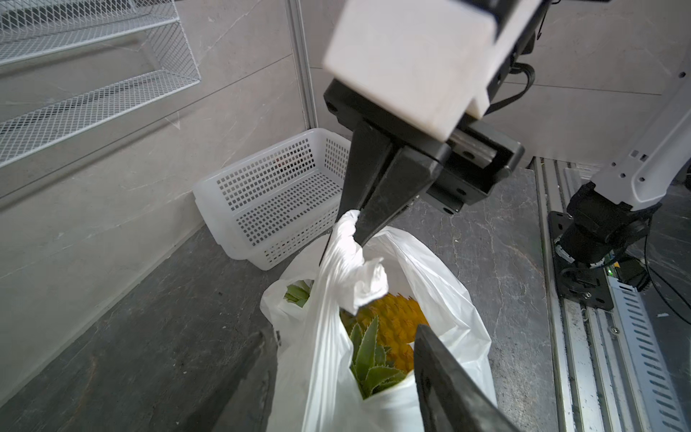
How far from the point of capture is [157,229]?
1.697 feet

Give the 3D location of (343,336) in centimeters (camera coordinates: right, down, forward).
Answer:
(-0.1, 5.5, 11.0)

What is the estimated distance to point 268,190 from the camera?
0.630 metres

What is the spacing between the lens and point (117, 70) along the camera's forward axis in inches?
15.81

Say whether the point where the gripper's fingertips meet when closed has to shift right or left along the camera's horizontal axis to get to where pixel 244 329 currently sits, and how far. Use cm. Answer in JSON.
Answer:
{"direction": "left", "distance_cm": 17.0}

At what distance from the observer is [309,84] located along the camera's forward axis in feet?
2.662

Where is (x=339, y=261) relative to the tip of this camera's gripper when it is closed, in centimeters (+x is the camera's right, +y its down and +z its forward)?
(-0.3, -2.6, 2.0)

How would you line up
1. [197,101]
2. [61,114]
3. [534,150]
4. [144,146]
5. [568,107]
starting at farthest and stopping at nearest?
[534,150] → [568,107] → [197,101] → [144,146] → [61,114]

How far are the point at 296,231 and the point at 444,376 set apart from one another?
1.268 feet

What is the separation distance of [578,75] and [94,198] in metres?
1.016

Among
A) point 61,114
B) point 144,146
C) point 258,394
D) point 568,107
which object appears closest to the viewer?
point 258,394

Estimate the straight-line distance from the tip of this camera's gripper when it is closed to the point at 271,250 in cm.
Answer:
35.9

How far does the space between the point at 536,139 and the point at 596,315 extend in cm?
45.2

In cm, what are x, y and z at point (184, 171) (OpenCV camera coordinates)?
(-36.1, -7.3, 54.0)

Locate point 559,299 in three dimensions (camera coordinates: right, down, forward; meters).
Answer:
(0.366, 0.150, 0.411)

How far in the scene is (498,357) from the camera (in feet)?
1.172

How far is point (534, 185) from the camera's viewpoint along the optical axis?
61.0 centimetres

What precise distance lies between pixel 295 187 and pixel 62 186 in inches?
16.27

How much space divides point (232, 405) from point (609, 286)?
61.2 centimetres

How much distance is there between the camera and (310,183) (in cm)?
66.1

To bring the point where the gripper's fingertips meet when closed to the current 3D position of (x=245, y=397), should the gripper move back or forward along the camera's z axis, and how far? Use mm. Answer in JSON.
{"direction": "back", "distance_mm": 29}

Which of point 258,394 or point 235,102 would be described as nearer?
point 258,394

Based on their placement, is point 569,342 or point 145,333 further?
point 145,333

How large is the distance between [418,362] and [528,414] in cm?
37.2

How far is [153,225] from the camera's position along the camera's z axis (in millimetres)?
509

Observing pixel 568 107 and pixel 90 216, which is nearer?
pixel 90 216

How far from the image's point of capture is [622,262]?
0.440 meters
